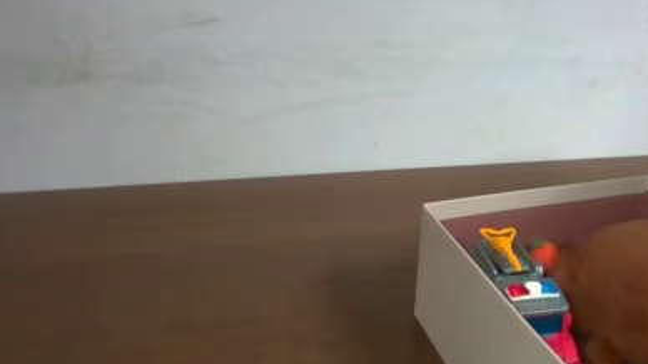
1. distance camera the point at (54, 209)
Report lengths in centimetres. No need to be exact.
56
2. Which is closer: the point at (35, 311), the point at (553, 87)?
point at (35, 311)
3. What's the distance from my viewpoint to the point at (221, 194) in centimetres? No need to be exact.
59
4. Which one is farther, camera-wise: the point at (503, 67) or the point at (364, 353)?
point at (503, 67)
5. I'd like the distance from the camera to the point at (37, 14). Report lengths in centimetres. No need to be exact.
54
6. How far apart, point to point, are the point at (37, 14) and the point at (553, 87) in centimetres? No need to be exact.
55
7. what's the real distance the point at (221, 194) to the point at (54, 209)
Report lengths in centimetres. No need to be exact.
16
